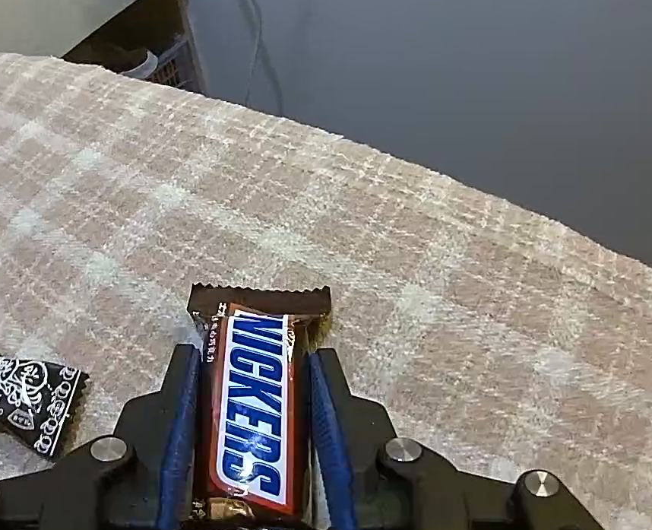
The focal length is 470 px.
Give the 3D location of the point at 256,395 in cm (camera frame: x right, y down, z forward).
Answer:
(-1.5, 3.0, 10.4)

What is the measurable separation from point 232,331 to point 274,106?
0.697m

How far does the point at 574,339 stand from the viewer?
13.4cm

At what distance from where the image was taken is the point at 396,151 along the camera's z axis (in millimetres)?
709

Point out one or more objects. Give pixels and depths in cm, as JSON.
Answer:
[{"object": "checked cloth", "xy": [474, 294], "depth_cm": 14.3}, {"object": "black candy packet", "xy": [17, 397], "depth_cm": 11.4}]

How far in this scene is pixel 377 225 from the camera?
0.158m

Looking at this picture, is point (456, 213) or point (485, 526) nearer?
point (485, 526)

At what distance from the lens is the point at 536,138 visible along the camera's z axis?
56.5 centimetres

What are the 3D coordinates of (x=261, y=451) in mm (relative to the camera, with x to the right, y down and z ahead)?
(-13, 40, 95)

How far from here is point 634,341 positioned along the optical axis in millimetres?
132

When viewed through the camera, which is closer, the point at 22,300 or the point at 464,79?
the point at 22,300

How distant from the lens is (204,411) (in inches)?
3.93

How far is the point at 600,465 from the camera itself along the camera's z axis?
0.369ft

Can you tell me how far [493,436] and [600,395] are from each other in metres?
0.039

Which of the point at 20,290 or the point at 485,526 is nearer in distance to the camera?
the point at 485,526

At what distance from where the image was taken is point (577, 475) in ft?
0.366

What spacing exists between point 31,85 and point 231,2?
19.31 inches

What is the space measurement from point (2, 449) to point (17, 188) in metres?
0.115
